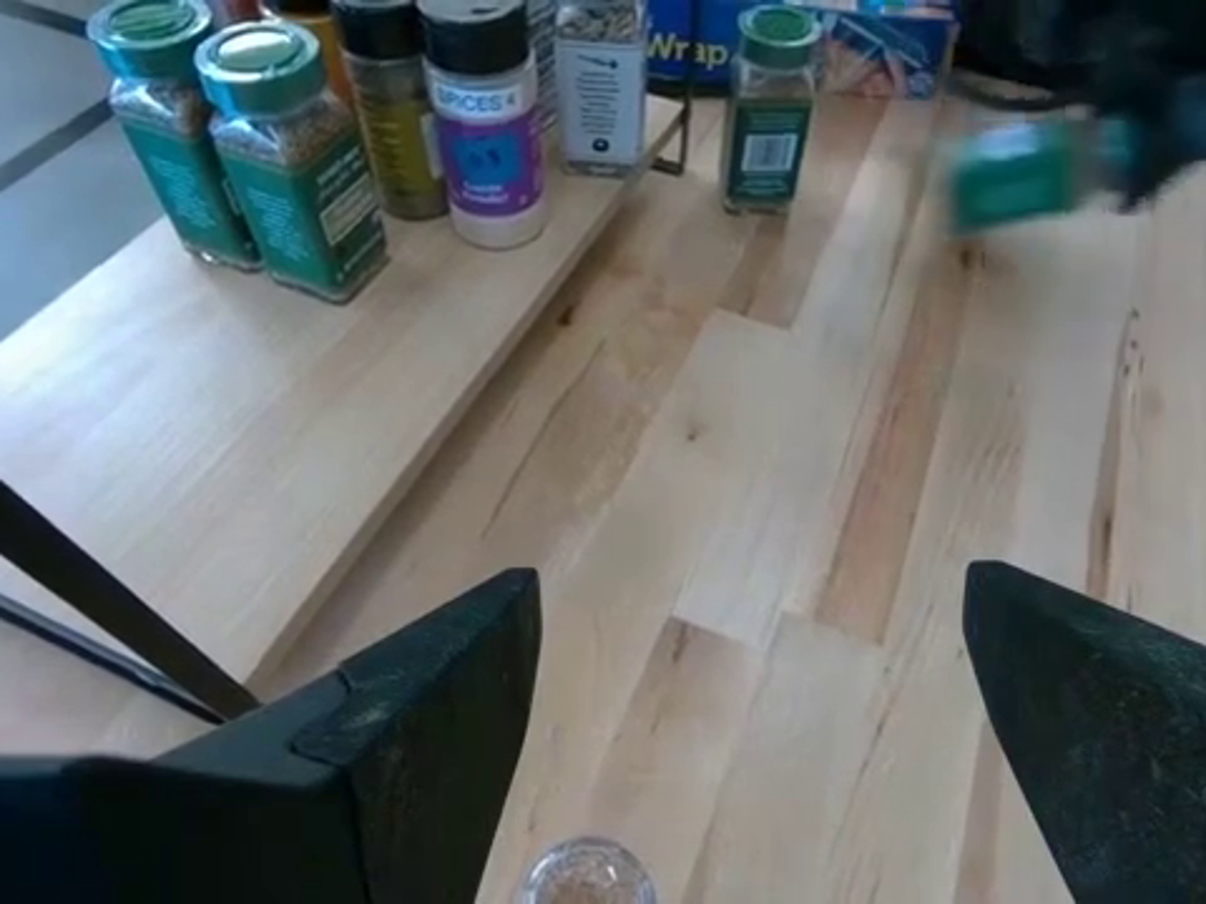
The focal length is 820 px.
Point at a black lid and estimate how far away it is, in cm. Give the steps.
Position in the image: (471, 46)
Endpoints: (424, 46), (529, 37)
Apparent size = √((529 - 424)² + (46 - 37)²) = 105 px
Actual size ≈ 4.2 cm
Distance = focal length × actual size / apparent size = 820 × 4.2 / 105 = 32.8 cm
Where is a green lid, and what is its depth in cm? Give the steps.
Position in the image: (257, 61)
Endpoints: (200, 73), (320, 61)
Apparent size = √((320 - 200)² + (73 - 61)²) = 121 px
Actual size ≈ 4.2 cm
Distance = focal length × actual size / apparent size = 820 × 4.2 / 121 = 28.5 cm
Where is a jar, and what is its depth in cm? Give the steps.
Position in the image: (287, 126)
Endpoints: (235, 186), (355, 135)
Apparent size = √((355 - 235)² + (186 - 135)²) = 130 px
Actual size ≈ 5.3 cm
Distance = focal length × actual size / apparent size = 820 × 5.3 / 130 = 33.4 cm
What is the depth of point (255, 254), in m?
0.376
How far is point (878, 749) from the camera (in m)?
0.311
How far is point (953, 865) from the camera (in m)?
0.288
